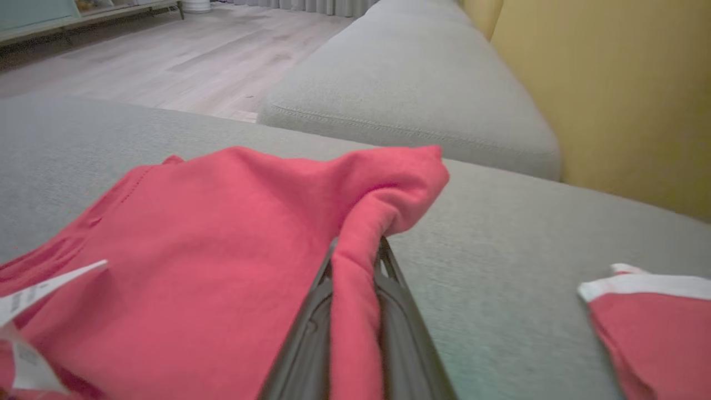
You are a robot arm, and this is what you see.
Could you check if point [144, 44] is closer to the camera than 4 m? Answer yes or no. Yes
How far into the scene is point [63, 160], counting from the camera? 0.241 m
